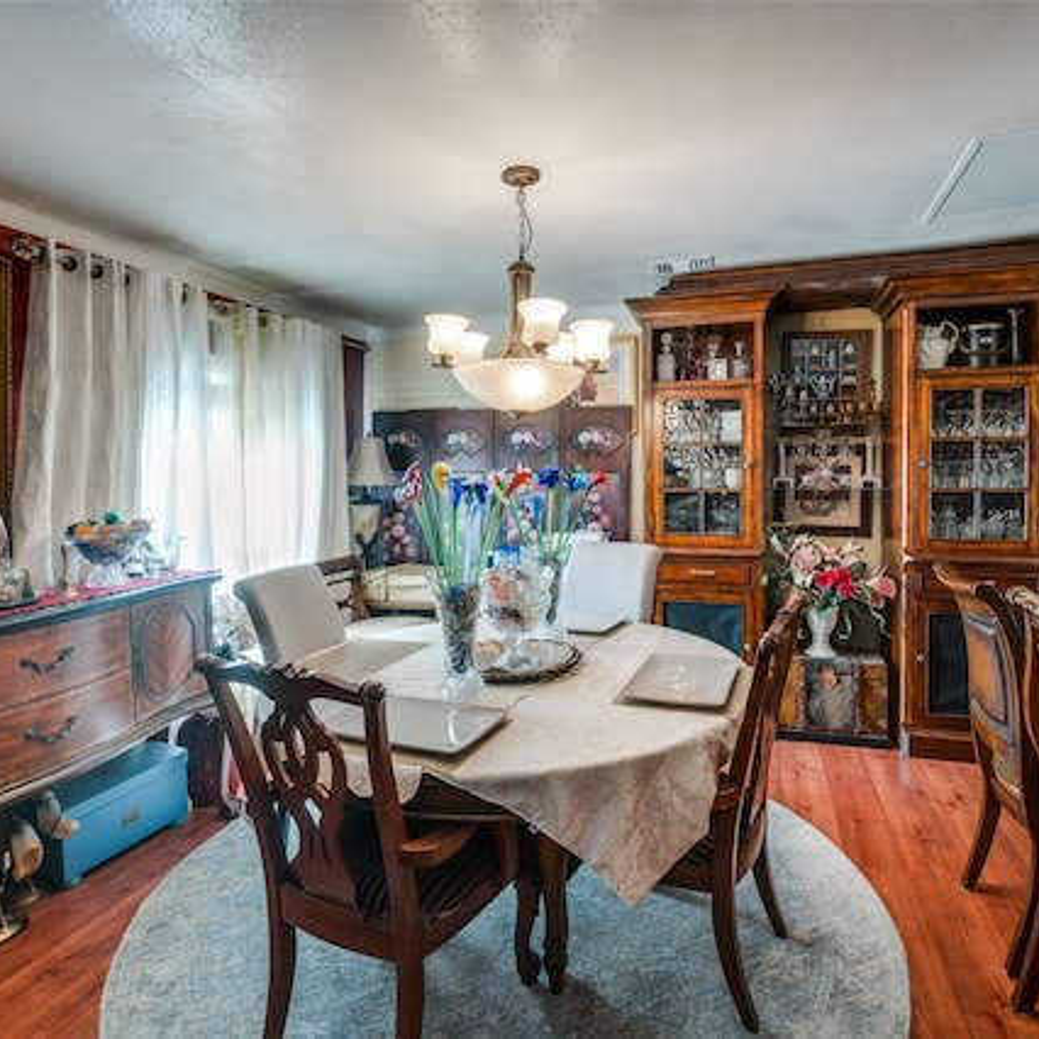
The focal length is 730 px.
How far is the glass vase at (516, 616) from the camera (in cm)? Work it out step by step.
Edge pixels: (513, 559), (511, 673)
Physical span ~ 32.2 cm
Span in the image = sqrt((513 - 511)**2 + (673 - 559)**2) = 114 px
Depth = focal length * physical span / span in the image = 730 * 32.2 / 114 = 206.2 cm
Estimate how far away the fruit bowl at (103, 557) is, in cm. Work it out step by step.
Edge pixels: (65, 533), (150, 533)
Physical span ~ 30.1 cm
Span in the image = 150 - 65 = 85 px
Depth = focal length * physical span / span in the image = 730 * 30.1 / 85 = 258.5 cm
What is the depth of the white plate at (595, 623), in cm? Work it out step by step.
Edge pixels: (564, 622), (627, 622)
Physical span ~ 23.0 cm
Span in the image = 627 - 564 = 63 px
Depth = focal length * physical span / span in the image = 730 * 23.0 / 63 = 266.5 cm
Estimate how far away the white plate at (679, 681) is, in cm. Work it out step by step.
Edge pixels: (630, 678), (735, 686)
Physical span ~ 28.0 cm
Span in the image = sqrt((735 - 630)**2 + (686 - 678)**2) = 105 px
Depth = focal length * physical span / span in the image = 730 * 28.0 / 105 = 194.7 cm
